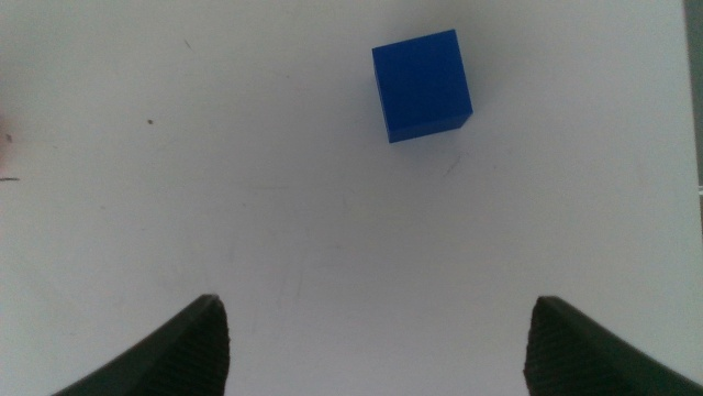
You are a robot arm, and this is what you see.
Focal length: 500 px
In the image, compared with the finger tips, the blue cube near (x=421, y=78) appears higher.
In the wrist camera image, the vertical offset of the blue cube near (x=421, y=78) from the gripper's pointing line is 0.039m up.
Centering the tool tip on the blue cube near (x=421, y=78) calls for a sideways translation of 0.033m right.
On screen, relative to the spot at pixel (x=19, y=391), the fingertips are higher.
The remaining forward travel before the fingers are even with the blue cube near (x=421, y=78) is 0.190m.
